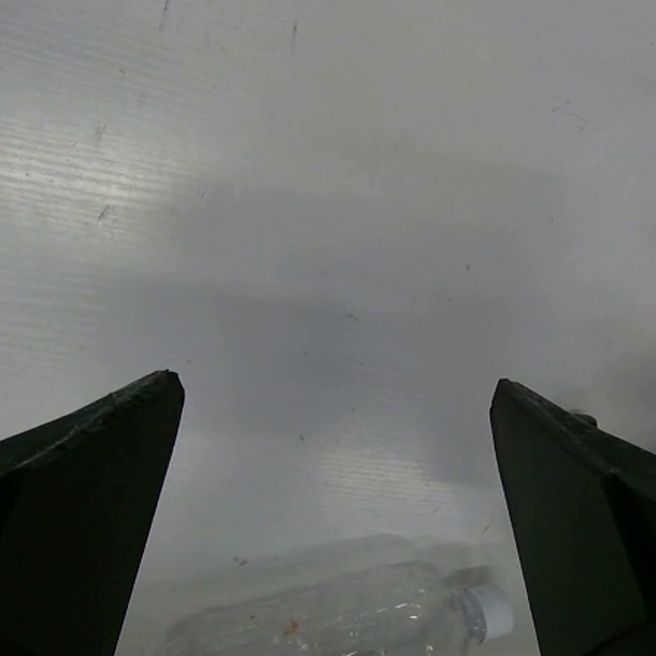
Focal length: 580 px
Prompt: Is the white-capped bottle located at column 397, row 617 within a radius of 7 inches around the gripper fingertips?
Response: No.

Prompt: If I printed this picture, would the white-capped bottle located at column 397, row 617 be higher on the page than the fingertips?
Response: No.

